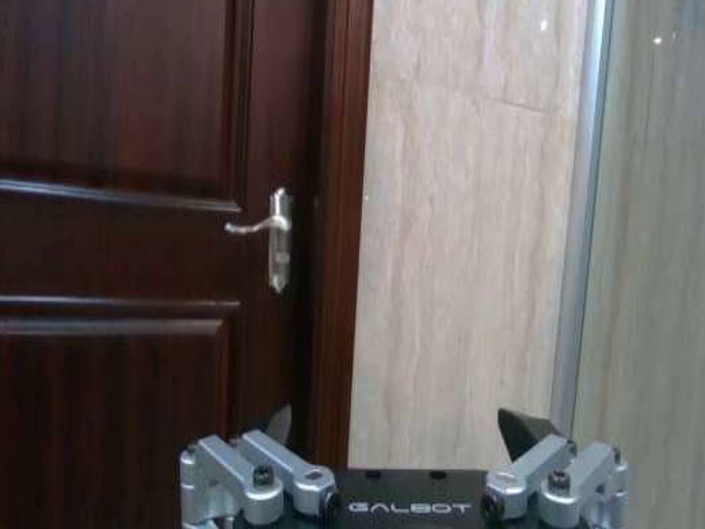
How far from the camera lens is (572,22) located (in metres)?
0.912

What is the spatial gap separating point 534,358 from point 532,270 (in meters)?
0.145

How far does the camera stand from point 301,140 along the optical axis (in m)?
0.843

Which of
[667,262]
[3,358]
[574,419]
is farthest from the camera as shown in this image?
[574,419]

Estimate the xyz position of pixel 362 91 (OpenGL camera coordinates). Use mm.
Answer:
(19, 221, -755)

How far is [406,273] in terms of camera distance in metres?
0.827

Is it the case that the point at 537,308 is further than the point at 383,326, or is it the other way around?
the point at 537,308

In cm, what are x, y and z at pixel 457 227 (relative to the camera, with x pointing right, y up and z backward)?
(20.6, 5.5, -85.5)

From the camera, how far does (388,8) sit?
78.2 cm

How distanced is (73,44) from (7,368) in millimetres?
400

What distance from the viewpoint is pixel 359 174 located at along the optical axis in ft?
2.495

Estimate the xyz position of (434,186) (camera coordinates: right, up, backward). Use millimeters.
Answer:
(157, 111, -835)

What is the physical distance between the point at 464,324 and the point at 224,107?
54.6cm

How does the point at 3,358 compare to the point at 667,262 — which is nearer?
the point at 3,358

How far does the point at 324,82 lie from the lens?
777 millimetres

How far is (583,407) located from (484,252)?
1.121ft

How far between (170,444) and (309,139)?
0.488m

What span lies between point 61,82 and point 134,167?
0.138 metres

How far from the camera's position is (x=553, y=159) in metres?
0.920

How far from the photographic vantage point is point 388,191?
806mm

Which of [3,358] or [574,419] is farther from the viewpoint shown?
[574,419]

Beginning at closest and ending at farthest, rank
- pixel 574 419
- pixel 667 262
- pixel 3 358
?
pixel 3 358 < pixel 667 262 < pixel 574 419

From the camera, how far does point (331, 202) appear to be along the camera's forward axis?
758mm
